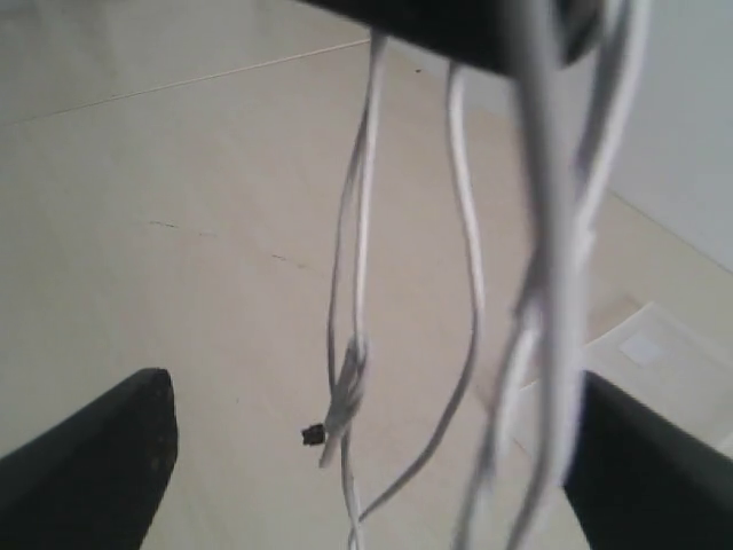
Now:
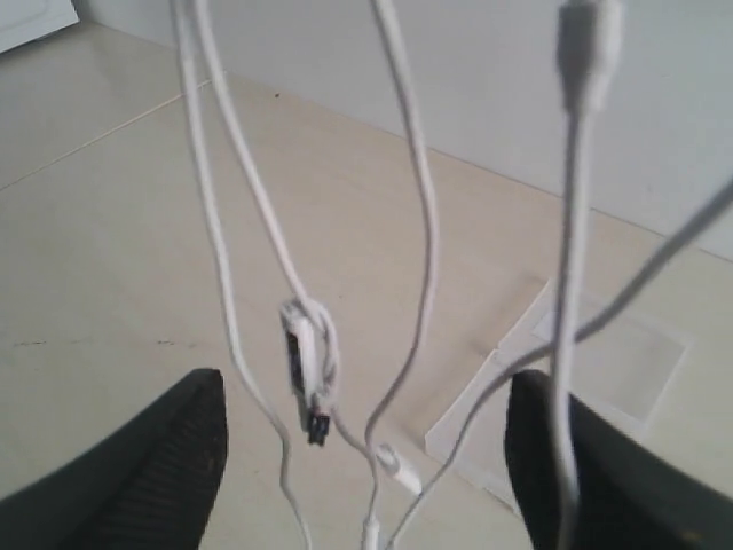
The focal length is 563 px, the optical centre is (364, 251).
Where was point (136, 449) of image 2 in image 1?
on the gripper
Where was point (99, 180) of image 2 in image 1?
[244, 104]
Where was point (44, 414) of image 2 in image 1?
[166, 285]
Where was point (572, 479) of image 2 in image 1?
on the gripper
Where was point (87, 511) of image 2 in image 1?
on the gripper
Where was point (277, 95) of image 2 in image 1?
[418, 71]
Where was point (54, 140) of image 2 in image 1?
[211, 59]
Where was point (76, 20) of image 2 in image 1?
out of view
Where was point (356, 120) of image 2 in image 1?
[488, 113]
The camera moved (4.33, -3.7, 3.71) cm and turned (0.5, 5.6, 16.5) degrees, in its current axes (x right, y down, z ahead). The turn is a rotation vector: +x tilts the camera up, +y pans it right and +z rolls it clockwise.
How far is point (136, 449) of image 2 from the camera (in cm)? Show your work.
Match in image 1: it moves with the camera, so can't triangulate
Depth by eye ≈ 8.4 cm
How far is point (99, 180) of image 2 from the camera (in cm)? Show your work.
Match in image 1: (244, 104)
Lens distortion: small
Without the rotation = (244, 104) rotated by (-0.5, -5.6, -16.5) degrees = (148, 154)
Parallax in x = 148 − 99 = 49 px
Pixels from centre = 148 − 364 = -216 px
Depth = (focal length × move right − pixels from centre × move ahead) / parallax = (563 × 4.33 − (-216) × 3.71) / 49 = (2437.79 − (-801.36)) / 49 = 3239.15 / 49 = 66.1 cm
